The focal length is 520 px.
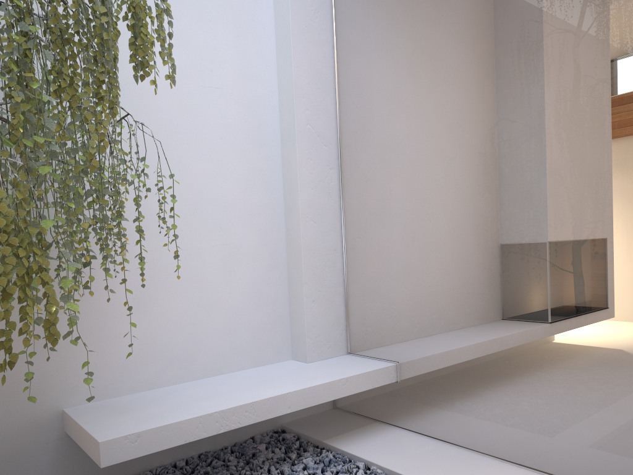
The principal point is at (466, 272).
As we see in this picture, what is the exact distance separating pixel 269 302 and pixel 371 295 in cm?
63

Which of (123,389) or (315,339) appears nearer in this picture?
(123,389)

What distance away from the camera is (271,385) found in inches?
105

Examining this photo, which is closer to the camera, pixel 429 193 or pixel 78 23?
pixel 78 23

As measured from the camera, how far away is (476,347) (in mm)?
2587

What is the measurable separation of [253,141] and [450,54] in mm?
1313

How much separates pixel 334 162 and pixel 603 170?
1.85 metres

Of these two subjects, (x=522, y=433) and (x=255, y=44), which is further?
(x=255, y=44)

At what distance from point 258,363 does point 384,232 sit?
1.09 meters

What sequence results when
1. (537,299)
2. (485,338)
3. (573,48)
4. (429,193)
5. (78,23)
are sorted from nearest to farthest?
1. (78,23)
2. (573,48)
3. (537,299)
4. (485,338)
5. (429,193)

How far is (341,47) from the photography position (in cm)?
320

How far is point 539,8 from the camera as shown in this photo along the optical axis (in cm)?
221

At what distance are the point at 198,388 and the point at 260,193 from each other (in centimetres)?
116

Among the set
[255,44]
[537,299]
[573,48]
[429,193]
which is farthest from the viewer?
[255,44]

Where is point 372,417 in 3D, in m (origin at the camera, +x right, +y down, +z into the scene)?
(-0.54, 0.90, 3.23)

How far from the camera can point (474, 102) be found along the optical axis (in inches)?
98.2

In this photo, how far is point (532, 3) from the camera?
2236 mm

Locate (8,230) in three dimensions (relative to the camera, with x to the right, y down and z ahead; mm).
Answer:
(-1000, -93, 1142)

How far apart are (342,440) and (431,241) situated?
3.98ft

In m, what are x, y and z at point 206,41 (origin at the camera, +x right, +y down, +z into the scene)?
(-1.44, -1.28, 2.88)

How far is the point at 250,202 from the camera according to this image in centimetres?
307

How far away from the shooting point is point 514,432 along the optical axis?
2.45 metres

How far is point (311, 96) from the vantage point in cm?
314
